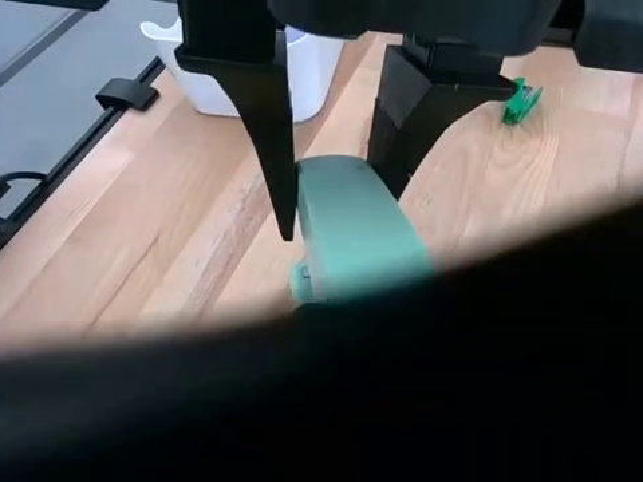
Prompt: Estimate the real-world distance between the spot at pixel (493, 117) and the spot at pixel (221, 126). Tell me briefly.
Response: The distance is about 9.2 inches.

Prompt: Estimate the real-world distance between the spot at pixel (359, 252) and the spot at pixel (481, 213). Tell me briefly.
Response: The distance is about 9.0 inches.

Prompt: Estimate the real-world distance between the spot at pixel (630, 164) and the spot at pixel (632, 172). Tell me briefly.
Response: The distance is about 0.3 inches.

Prompt: How much farther into the scene does the spot at pixel (32, 324) lie than the spot at pixel (359, 252)? Tell me briefly.
Response: About 8.1 inches further away.

Prompt: depth check: the spot at pixel (221, 126) beyond the spot at pixel (632, 172)? Reply YES or NO.
Response: YES.

Prompt: The spot at pixel (630, 164) — depth? Tell me briefly.
Response: Close to 12.3 inches.

Prompt: If I'm looking through this camera, how far away is the spot at pixel (493, 117)? Tell me briefly.
Response: The depth is 13.9 inches.

